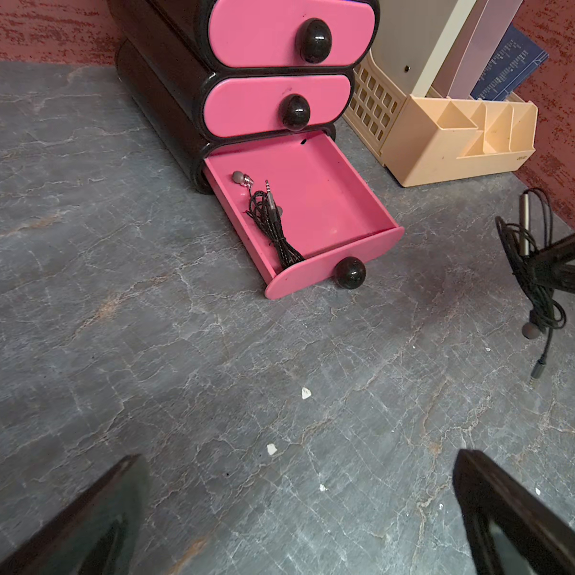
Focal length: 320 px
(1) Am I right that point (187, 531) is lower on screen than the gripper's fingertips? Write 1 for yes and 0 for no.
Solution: 1.
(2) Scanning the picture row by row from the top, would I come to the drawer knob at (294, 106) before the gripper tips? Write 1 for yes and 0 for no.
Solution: 1.
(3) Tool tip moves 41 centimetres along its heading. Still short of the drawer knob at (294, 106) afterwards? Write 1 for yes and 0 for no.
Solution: 0
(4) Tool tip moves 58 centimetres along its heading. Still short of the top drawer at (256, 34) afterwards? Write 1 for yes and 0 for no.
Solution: 0
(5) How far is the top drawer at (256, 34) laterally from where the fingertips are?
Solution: Something like 3.6 centimetres to the left.
